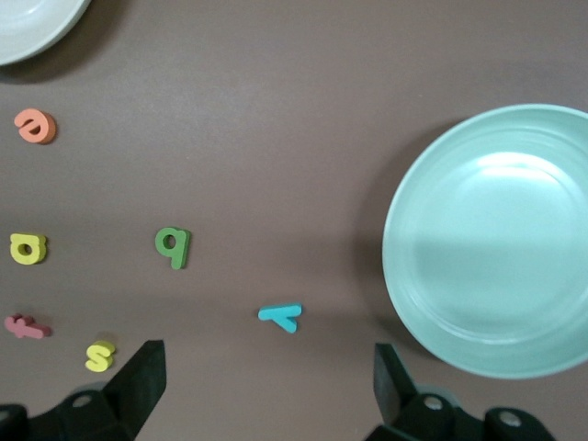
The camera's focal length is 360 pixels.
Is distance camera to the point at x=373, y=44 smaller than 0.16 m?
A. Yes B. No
B.

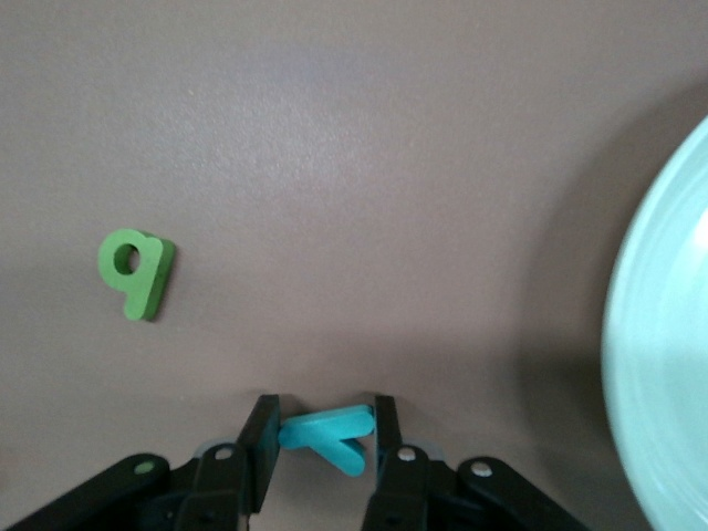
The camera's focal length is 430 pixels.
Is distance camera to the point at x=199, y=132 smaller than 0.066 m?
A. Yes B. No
B.

